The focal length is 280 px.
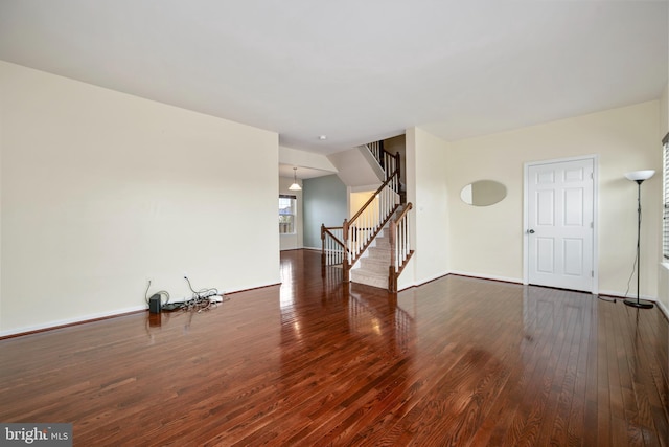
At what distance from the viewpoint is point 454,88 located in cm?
347

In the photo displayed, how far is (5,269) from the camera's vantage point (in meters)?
2.90

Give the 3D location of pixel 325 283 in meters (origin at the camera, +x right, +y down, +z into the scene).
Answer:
(-0.17, 1.17, 5.45)

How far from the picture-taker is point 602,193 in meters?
4.34

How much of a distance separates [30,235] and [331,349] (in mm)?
3475

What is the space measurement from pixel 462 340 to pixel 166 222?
13.3 feet

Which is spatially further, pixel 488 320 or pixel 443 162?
pixel 443 162

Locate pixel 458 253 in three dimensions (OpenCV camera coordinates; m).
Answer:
(2.66, 0.65, 5.96)

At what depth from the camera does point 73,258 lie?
3262 mm

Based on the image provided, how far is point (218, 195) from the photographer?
4.52 metres

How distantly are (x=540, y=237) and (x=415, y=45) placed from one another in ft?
13.8

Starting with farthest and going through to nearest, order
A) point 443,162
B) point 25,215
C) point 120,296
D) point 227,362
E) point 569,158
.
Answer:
point 443,162 → point 569,158 → point 120,296 → point 25,215 → point 227,362

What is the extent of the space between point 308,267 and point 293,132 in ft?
11.3

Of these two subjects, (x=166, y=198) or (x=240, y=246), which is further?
(x=240, y=246)

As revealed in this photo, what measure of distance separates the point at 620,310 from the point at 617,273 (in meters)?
0.90

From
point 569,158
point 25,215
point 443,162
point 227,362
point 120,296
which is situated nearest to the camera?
point 227,362

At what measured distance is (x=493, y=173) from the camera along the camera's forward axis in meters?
5.45

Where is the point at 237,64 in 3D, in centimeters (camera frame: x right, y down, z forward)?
(-102, -167, 292)

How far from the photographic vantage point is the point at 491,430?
5.33 ft

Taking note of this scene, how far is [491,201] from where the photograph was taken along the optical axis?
551cm

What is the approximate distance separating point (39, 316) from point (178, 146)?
2.58 metres

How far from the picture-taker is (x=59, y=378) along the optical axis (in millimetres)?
2205
